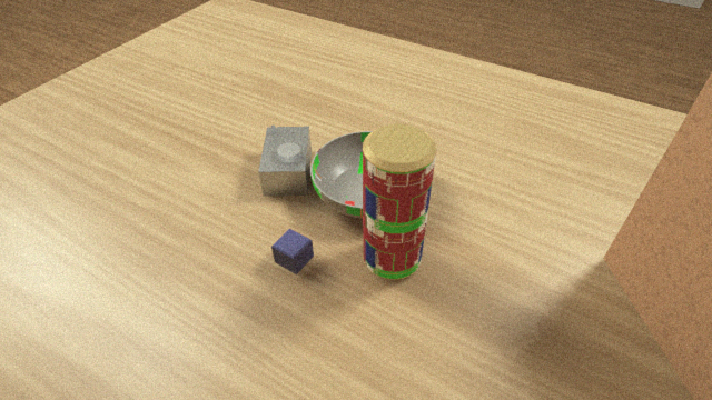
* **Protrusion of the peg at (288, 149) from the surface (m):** 0.008 m
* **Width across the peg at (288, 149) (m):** 0.023 m
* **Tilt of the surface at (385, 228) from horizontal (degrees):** 90°
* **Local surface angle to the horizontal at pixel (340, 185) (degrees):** 0°
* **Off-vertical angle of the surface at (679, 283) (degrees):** 0°
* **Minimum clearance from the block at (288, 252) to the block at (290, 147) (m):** 0.067 m
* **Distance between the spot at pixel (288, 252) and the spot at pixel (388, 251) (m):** 0.088 m
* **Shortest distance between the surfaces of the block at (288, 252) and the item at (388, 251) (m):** 0.045 m
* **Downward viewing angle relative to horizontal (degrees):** 45°
